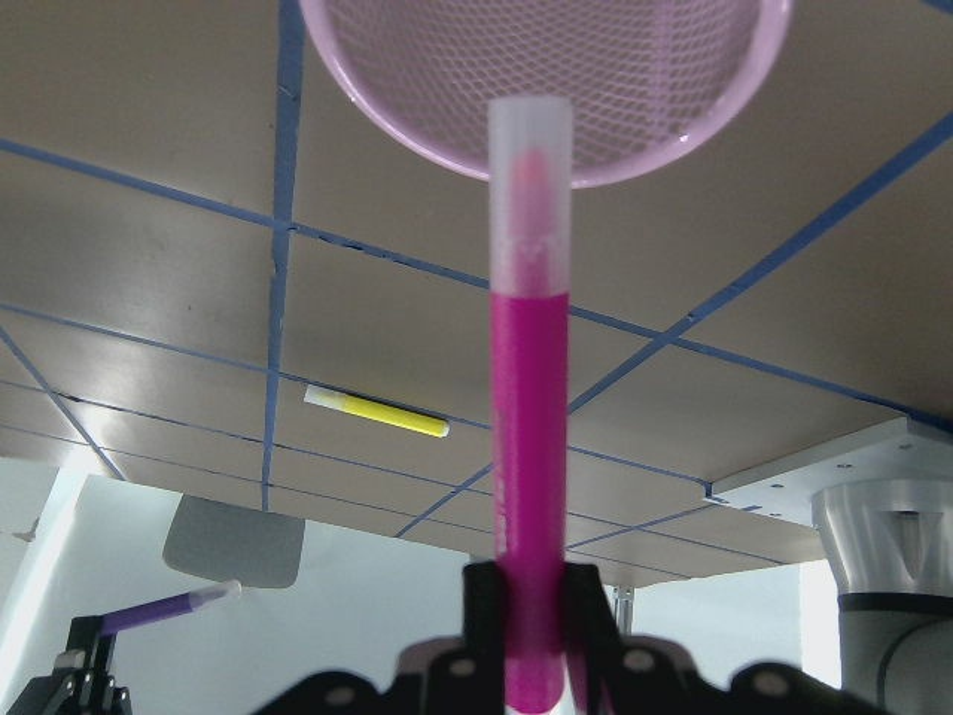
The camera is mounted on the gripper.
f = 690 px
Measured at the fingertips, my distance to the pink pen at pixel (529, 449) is 48 mm.
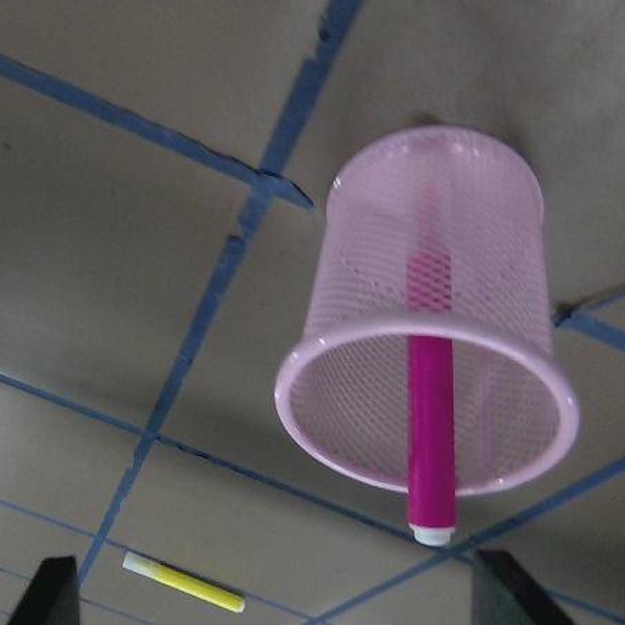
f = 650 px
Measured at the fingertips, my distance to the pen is 78 mm.
